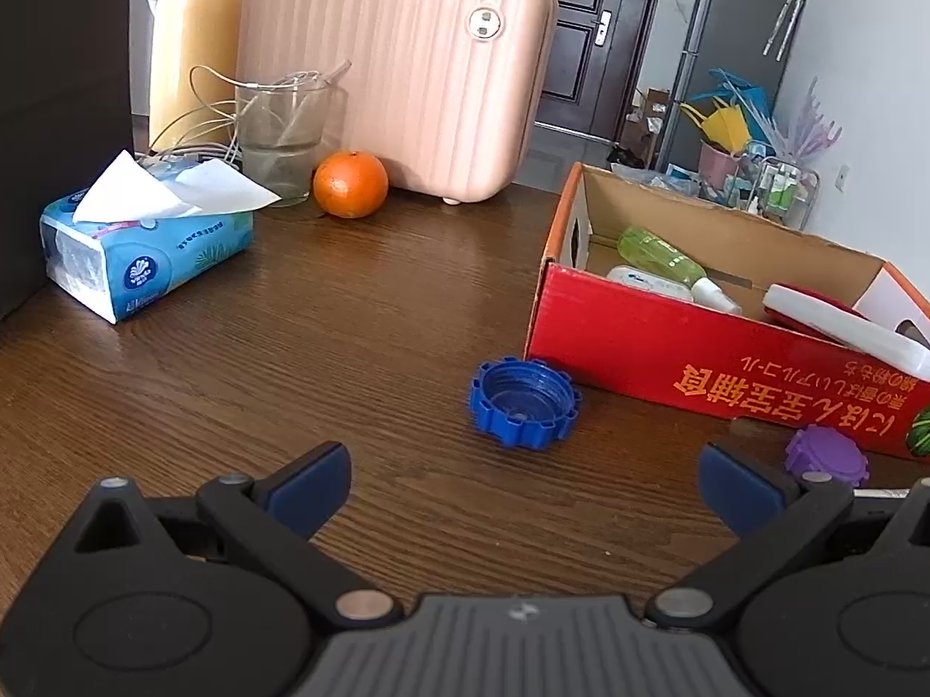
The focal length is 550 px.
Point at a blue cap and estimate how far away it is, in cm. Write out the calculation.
Position in the image: (519, 390)
Endpoints: (470, 397), (577, 410)
Span in the image = √((577 − 470)² + (410 − 397)²) = 108 px
True span ≈ 5.1 cm
Depth = focal length × true span ÷ span in the image = 550 × 5.1 ÷ 108 = 26.0 cm
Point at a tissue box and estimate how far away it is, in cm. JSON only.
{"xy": [117, 268], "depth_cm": 24.6}
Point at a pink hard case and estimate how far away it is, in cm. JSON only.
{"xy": [441, 27], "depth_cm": 41.3}
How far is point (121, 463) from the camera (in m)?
0.187
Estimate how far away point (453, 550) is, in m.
0.200
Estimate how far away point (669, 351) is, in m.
0.286
